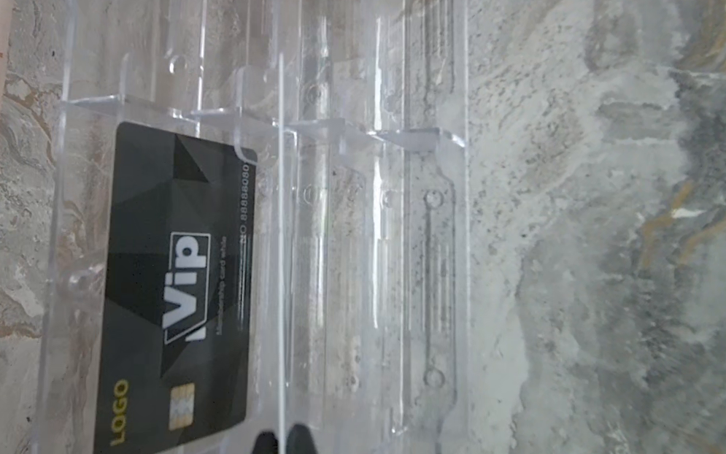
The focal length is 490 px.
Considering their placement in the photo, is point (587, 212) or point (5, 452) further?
point (5, 452)

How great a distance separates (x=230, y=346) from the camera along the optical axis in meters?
0.17

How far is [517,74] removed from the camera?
188 mm

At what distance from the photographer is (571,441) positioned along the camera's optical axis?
181 mm

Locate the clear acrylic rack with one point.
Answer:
(353, 25)

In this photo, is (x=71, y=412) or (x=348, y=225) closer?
(x=348, y=225)

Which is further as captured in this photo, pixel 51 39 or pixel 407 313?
pixel 51 39

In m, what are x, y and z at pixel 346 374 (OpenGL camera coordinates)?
(-0.008, -0.053, -0.199)

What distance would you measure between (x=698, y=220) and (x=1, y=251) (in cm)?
34.2

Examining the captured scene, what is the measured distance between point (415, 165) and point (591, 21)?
7.6 cm

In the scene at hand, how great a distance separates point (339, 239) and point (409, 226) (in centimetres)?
2.9

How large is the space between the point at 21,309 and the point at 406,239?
0.756 ft

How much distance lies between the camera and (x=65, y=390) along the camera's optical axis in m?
0.25

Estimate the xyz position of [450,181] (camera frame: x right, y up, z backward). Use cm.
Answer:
(3.2, 1.7, -19.4)

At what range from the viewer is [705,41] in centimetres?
17.2

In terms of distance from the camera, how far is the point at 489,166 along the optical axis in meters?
0.19

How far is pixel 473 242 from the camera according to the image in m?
0.19

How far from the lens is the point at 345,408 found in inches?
7.77
